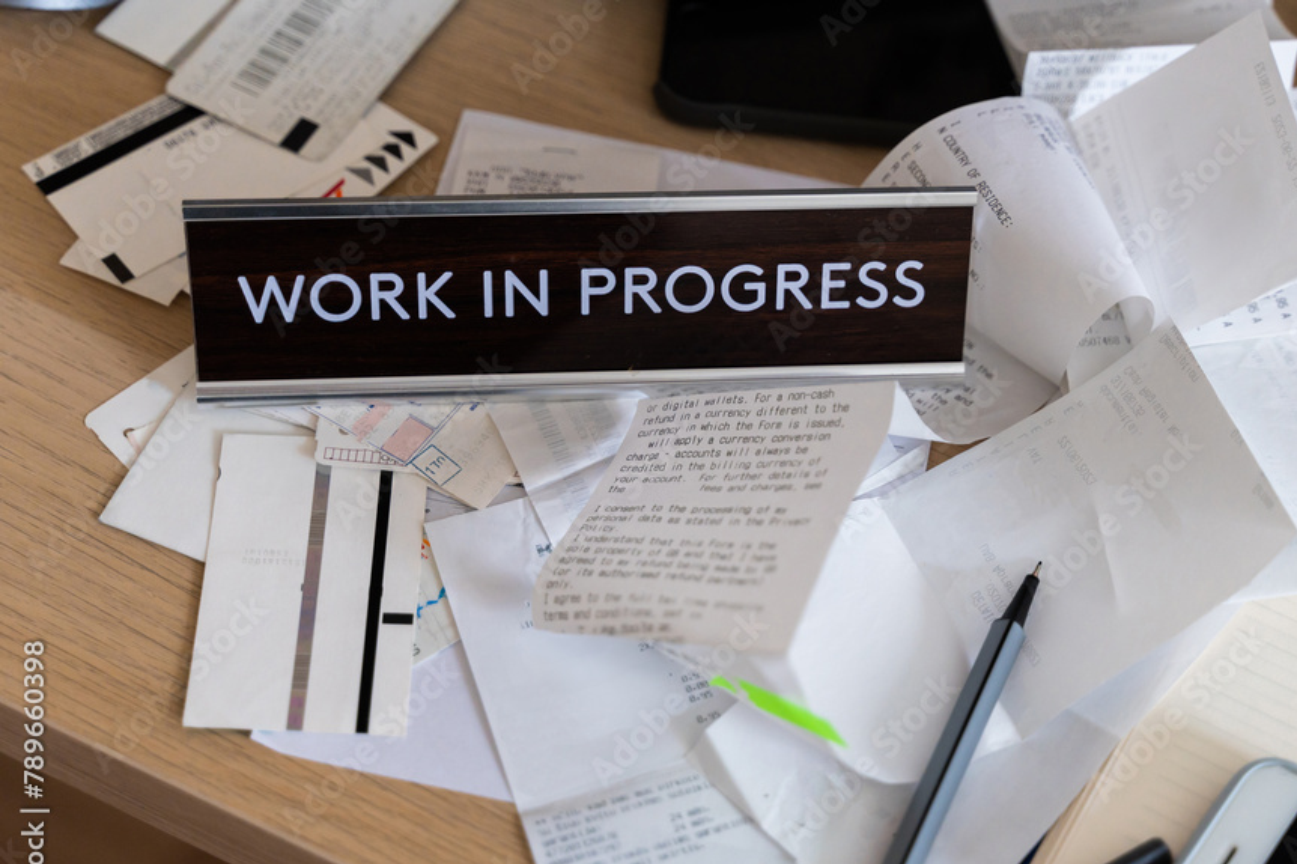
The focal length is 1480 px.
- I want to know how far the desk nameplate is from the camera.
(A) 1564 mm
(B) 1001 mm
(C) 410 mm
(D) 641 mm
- (C) 410 mm
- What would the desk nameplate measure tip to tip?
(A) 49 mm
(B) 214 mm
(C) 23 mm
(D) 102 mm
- (B) 214 mm
